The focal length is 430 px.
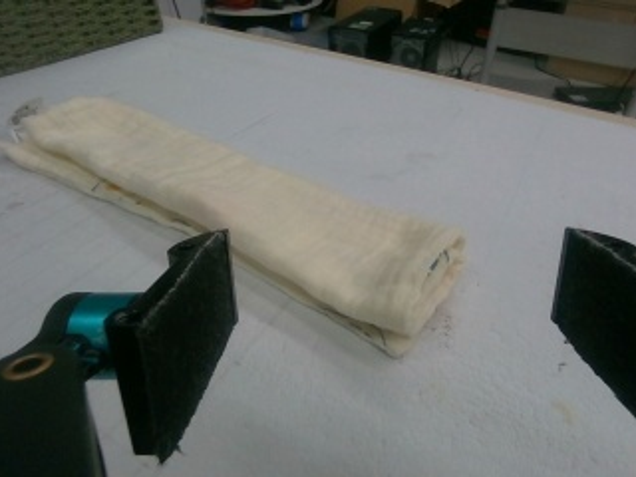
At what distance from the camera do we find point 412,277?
7.23 inches

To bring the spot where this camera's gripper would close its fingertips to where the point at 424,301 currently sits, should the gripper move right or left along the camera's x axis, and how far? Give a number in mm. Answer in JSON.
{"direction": "right", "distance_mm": 30}

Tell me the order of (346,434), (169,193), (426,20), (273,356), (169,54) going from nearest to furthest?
(346,434) < (273,356) < (169,193) < (169,54) < (426,20)

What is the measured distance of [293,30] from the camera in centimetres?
290.0

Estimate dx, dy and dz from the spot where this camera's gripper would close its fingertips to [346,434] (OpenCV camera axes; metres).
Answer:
(-0.006, 0.065, 0.050)

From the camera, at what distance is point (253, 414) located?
16.8cm

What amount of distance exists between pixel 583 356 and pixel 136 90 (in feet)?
1.385

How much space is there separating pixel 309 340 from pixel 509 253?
0.124 m

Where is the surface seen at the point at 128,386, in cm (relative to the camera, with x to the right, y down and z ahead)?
(-2.9, 2.3, 6.7)

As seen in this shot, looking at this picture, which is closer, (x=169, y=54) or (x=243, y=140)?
(x=243, y=140)

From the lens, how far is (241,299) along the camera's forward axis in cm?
21.2

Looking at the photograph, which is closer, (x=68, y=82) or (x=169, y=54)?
(x=68, y=82)

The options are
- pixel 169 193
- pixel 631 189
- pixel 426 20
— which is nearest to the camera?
pixel 169 193

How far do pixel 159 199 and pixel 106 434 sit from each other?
0.121 meters

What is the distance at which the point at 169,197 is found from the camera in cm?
23.6

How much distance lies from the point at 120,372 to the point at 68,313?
19 mm

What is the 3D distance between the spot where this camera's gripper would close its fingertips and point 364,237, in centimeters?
11.5

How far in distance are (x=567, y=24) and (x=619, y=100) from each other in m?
0.599

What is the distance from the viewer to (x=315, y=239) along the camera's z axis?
21.8 cm

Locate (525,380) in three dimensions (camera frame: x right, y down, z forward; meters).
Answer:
(0.088, 0.060, 0.175)

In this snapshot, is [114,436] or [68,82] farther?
[68,82]

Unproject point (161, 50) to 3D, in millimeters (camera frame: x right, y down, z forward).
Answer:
(-175, -212, 497)

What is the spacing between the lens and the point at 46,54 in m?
0.453

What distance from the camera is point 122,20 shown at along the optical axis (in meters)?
0.504

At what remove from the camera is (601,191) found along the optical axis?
280 millimetres

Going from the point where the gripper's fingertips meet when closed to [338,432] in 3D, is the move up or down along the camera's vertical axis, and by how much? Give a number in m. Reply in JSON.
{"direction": "down", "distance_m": 0.064}

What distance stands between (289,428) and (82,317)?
4.26 inches
